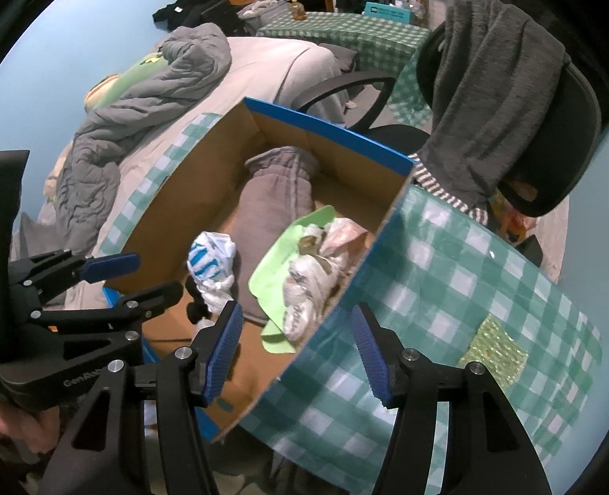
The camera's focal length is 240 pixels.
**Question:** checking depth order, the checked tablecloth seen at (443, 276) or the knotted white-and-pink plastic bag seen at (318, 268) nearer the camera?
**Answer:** the knotted white-and-pink plastic bag

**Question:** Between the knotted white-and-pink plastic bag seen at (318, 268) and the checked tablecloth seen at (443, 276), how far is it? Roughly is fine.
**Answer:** roughly 16cm

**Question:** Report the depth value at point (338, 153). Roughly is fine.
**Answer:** roughly 25cm

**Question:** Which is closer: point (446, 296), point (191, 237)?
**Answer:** point (446, 296)

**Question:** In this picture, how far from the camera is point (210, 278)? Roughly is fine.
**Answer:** roughly 24cm

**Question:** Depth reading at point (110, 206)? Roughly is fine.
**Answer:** roughly 80cm

